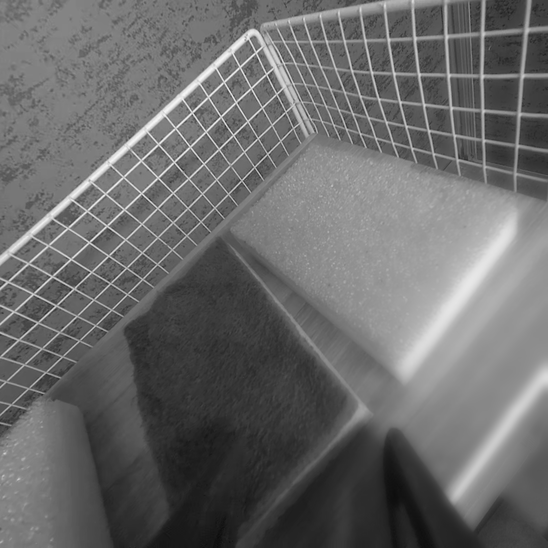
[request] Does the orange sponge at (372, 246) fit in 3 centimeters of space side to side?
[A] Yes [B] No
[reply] B
